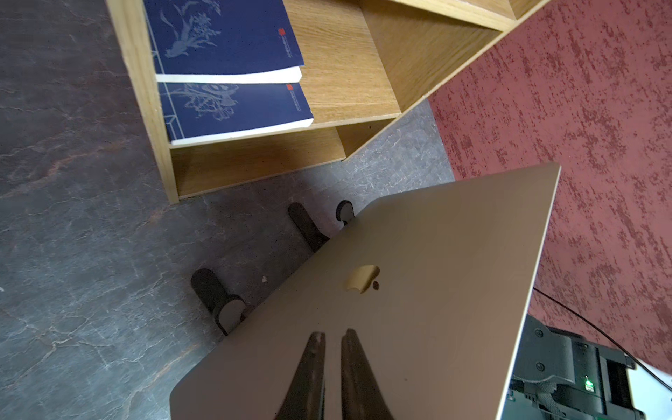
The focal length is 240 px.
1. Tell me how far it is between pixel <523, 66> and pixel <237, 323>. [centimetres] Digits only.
79.6
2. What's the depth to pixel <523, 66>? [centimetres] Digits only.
58.3
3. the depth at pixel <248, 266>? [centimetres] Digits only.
36.2
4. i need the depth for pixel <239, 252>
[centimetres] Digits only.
36.0
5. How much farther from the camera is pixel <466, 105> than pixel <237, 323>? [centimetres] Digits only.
47.4
